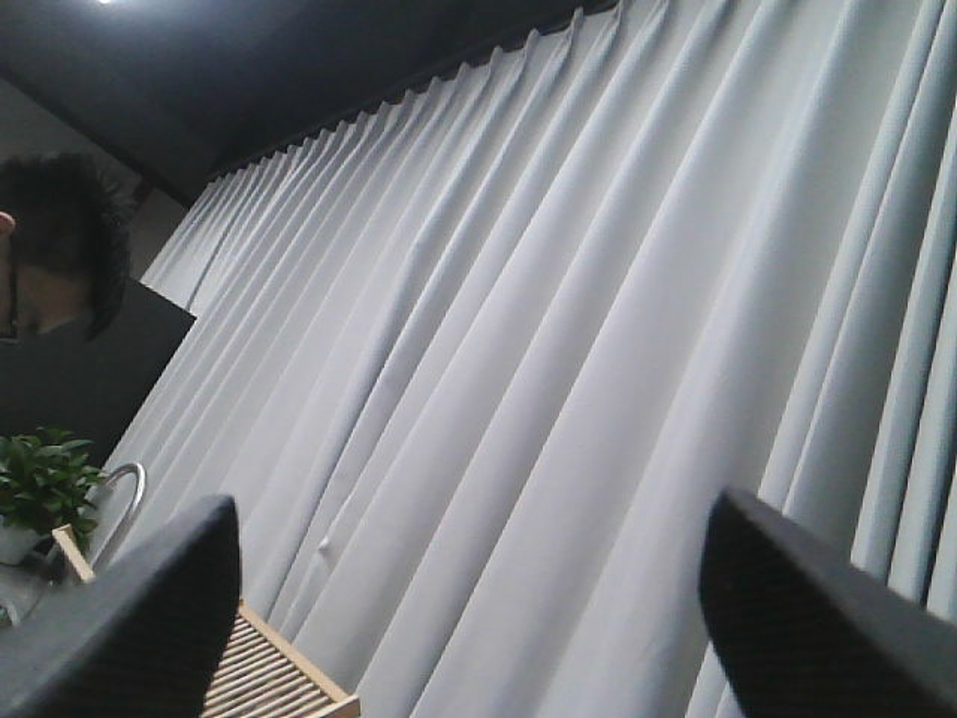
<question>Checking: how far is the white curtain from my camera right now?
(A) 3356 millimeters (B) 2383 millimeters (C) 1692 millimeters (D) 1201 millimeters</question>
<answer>D</answer>
